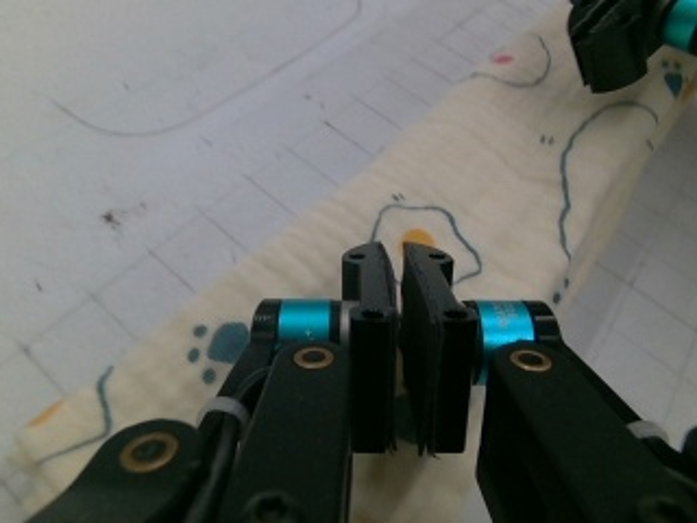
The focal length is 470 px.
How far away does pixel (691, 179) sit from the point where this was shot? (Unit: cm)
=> The range from the camera to pixel (691, 179) is 19.9 cm.
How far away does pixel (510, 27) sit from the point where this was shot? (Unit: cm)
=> The range from the camera to pixel (510, 27) is 23.7 cm.
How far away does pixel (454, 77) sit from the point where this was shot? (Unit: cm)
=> The range from the camera to pixel (454, 77) is 20.9 cm.
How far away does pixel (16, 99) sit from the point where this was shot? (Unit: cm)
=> The range from the camera to pixel (16, 99) is 15.7 cm.
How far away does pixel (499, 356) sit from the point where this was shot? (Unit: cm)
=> The range from the camera to pixel (499, 356) is 7.2 cm.
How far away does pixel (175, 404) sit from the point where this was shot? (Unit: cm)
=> The range from the camera to pixel (175, 404) is 9.3 cm.
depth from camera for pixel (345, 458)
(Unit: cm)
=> Seen from the camera, pixel (345, 458) lies at a depth of 5.4 cm.
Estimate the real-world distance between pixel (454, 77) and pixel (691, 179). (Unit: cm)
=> Taking depth into account, pixel (454, 77) and pixel (691, 179) are 10.9 cm apart.
